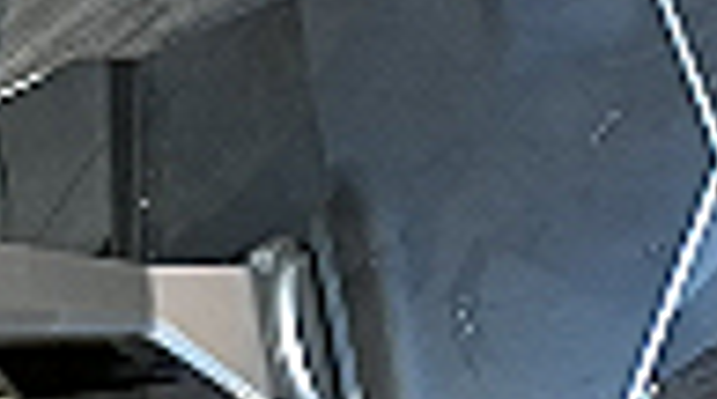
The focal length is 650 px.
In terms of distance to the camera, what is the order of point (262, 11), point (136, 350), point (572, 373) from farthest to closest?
1. point (262, 11)
2. point (572, 373)
3. point (136, 350)

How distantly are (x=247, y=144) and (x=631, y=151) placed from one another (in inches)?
10.99

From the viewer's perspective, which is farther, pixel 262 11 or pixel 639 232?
pixel 262 11

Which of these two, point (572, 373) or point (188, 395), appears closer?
point (188, 395)

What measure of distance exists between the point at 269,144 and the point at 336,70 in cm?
8.2

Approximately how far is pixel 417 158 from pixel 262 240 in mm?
133

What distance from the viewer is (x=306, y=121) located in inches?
20.30

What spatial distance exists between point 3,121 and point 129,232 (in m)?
0.19

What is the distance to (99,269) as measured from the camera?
0.25 m

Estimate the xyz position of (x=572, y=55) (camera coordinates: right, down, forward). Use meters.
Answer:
(0.131, -0.088, 0.430)

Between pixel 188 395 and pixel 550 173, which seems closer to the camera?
pixel 188 395

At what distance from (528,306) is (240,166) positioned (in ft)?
0.82

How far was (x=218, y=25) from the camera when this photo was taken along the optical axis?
596 millimetres

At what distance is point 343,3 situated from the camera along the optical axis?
0.50m

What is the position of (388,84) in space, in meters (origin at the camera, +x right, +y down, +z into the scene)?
(0.019, -0.080, 0.467)

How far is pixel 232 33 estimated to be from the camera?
584 millimetres

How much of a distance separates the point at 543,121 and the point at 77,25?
0.58 metres

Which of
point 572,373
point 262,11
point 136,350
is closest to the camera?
point 136,350

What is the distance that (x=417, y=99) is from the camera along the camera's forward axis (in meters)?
0.46

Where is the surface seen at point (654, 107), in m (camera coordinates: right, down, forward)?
(0.169, -0.052, 0.405)

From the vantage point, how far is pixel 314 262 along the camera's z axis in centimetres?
39.9

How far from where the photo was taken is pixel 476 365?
390 millimetres

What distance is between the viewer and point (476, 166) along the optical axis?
428 mm
